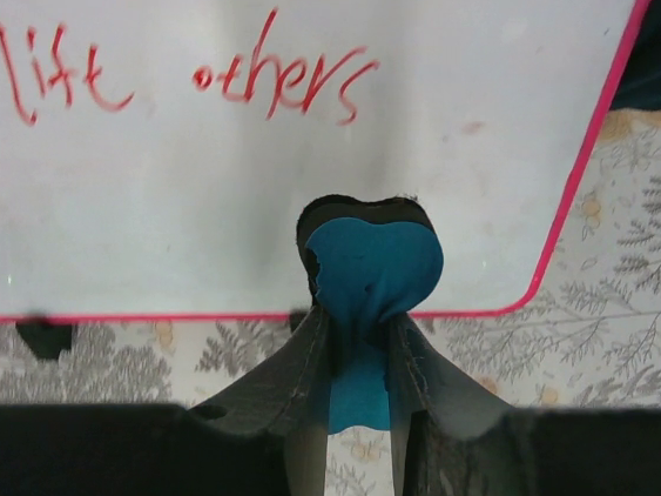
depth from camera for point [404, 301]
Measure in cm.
13.1 centimeters
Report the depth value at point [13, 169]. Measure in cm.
24.0 centimeters
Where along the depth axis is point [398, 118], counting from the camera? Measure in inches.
8.5 inches
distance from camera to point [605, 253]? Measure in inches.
13.2 inches
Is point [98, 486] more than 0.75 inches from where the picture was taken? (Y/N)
Y
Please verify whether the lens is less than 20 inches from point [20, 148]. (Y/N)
Y
